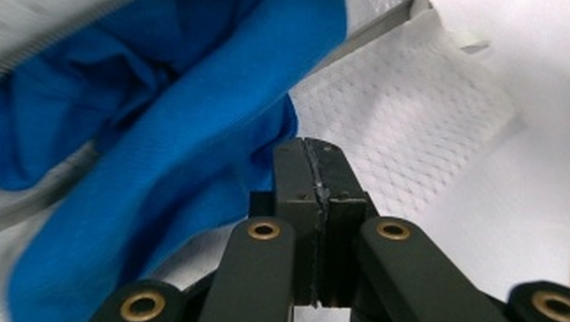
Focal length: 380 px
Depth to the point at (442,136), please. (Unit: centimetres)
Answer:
18.0 centimetres
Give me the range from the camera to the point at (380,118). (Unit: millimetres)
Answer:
175 millimetres
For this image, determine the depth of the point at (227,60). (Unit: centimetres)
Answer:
12.1 centimetres
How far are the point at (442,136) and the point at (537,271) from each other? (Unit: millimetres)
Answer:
67 millimetres
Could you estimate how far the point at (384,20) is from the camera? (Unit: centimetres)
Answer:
20.1 centimetres
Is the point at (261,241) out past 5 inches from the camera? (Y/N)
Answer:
N
